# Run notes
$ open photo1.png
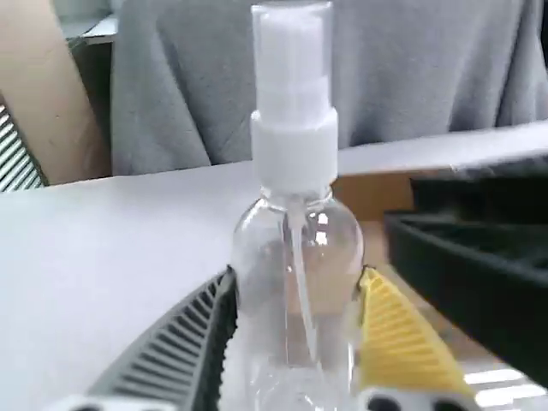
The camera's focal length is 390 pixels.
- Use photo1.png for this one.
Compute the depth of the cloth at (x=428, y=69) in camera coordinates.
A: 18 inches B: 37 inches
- A
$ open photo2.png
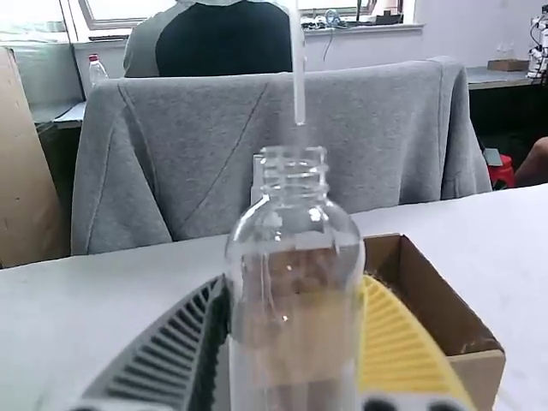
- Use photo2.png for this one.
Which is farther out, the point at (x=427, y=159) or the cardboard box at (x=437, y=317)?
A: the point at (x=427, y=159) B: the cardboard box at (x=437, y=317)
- A
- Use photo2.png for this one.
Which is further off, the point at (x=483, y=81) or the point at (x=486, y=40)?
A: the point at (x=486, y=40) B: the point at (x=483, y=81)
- A
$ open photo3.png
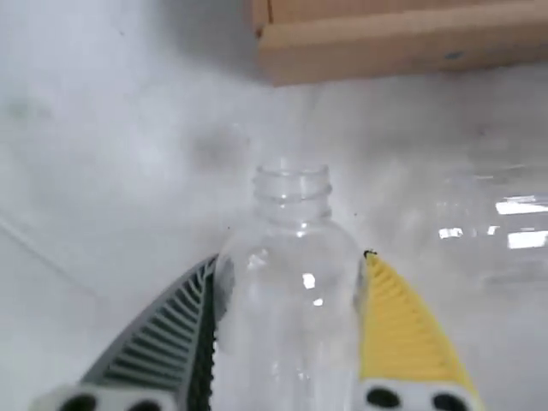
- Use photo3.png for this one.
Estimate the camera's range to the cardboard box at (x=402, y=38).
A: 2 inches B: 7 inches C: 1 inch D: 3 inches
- D
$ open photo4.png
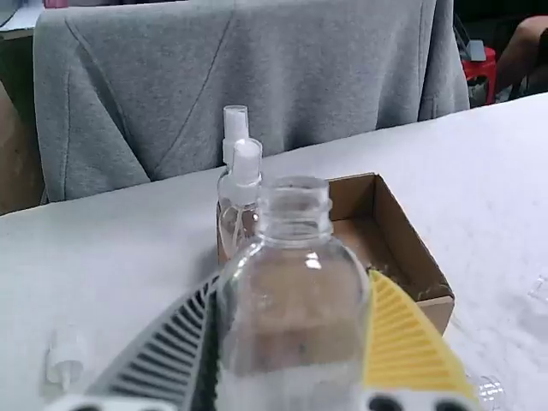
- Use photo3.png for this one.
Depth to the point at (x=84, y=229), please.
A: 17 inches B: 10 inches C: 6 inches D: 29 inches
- C
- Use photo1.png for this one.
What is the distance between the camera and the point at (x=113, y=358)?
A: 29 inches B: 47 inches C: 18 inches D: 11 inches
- D
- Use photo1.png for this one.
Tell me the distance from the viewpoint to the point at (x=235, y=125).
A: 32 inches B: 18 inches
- B
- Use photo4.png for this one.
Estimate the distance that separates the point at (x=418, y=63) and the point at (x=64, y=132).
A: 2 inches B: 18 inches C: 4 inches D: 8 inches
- B
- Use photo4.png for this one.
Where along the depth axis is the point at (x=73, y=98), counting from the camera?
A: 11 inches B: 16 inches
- B
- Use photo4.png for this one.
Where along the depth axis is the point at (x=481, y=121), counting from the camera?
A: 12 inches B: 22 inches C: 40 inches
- B
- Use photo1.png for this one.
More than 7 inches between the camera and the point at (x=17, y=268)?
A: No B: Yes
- B
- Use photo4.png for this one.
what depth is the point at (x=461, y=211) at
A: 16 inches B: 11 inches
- A
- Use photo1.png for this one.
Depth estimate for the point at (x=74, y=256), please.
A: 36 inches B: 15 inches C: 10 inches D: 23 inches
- B
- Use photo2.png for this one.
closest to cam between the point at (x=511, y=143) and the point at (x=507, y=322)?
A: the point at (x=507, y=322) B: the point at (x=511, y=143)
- A
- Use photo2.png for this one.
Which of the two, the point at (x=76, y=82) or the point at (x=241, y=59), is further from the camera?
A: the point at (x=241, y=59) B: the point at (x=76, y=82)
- B
